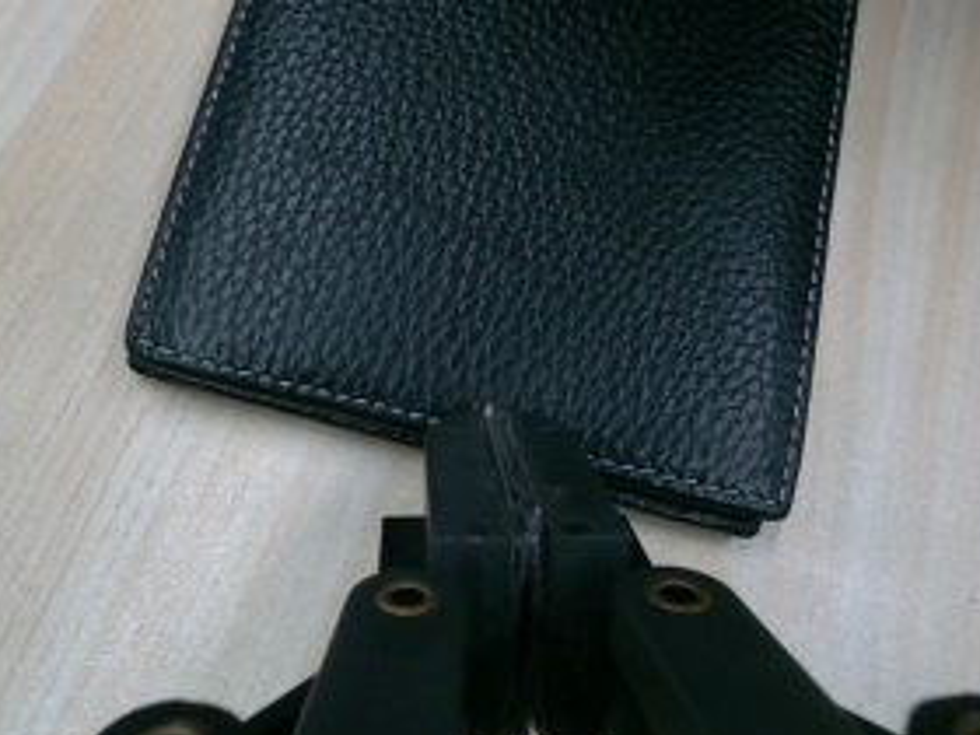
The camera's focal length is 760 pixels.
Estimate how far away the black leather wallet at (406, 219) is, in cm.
12.2
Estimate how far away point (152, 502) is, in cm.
11.4
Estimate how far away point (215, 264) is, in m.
0.12
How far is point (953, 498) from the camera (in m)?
0.12
